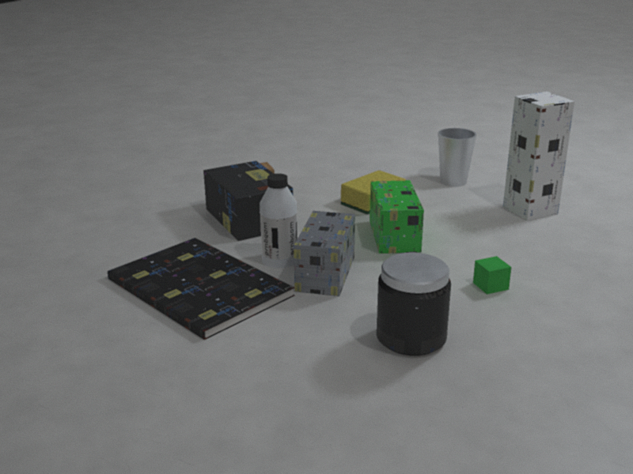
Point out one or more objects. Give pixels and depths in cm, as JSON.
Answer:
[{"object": "book", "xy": [201, 287], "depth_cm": 106.1}]

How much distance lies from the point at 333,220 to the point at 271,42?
1730 millimetres

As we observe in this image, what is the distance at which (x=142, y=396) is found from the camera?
0.860 m

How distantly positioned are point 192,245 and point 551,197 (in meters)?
0.612

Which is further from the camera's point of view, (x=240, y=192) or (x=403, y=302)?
(x=240, y=192)

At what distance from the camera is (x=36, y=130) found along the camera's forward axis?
1769 millimetres

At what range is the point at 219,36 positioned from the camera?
280.0 cm

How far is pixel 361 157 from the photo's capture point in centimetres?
158.6

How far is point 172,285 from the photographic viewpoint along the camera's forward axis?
41.96 inches

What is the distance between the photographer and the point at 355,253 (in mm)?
1183

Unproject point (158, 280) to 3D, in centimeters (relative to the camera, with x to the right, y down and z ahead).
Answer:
(-22.6, 6.3, 107.9)

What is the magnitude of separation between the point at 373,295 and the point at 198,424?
0.345 meters

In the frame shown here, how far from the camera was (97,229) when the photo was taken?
1.269 metres

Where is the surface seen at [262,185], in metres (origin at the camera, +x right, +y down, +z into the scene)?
(-0.089, -0.085, 1.242)

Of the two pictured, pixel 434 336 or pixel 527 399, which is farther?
pixel 434 336

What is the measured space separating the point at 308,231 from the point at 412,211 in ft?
0.578

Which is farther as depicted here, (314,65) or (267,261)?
(314,65)

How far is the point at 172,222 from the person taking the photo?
1294 mm
